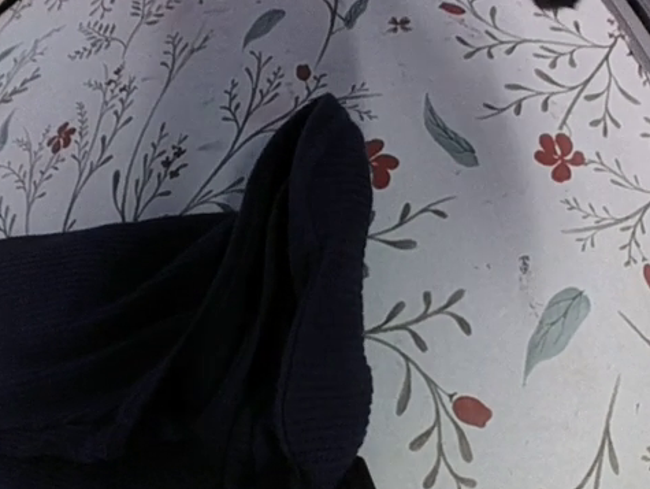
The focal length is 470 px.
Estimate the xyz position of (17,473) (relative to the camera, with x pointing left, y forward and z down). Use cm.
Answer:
(9.0, 10.5, 6.7)

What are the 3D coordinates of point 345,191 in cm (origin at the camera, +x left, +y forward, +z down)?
(-0.5, 10.8, -1.2)

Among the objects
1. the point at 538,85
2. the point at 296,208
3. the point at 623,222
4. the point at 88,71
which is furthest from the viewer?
the point at 88,71

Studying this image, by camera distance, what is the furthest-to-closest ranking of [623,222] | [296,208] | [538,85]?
[538,85] → [623,222] → [296,208]

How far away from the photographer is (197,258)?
0.412 ft

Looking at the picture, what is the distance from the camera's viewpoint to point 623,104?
14.5cm

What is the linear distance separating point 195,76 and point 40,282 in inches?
3.77

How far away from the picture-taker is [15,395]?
0.364ft

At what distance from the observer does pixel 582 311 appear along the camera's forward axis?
0.117 metres

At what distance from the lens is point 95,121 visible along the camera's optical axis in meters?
0.165

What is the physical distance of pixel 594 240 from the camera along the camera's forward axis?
0.410 feet

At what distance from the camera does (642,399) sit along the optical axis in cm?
10.4

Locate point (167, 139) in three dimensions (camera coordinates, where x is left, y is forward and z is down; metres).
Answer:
(0.056, 0.156, -0.037)

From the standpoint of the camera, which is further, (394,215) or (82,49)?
(82,49)

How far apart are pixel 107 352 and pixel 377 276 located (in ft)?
0.255

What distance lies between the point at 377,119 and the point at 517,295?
0.072 metres

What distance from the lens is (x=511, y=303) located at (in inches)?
4.74

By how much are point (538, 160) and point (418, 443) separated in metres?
0.094

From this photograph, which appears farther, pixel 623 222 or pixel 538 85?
pixel 538 85

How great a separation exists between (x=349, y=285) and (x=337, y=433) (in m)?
0.032

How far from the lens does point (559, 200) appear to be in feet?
0.431

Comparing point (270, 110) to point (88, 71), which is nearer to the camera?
point (270, 110)

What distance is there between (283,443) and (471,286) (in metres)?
0.067
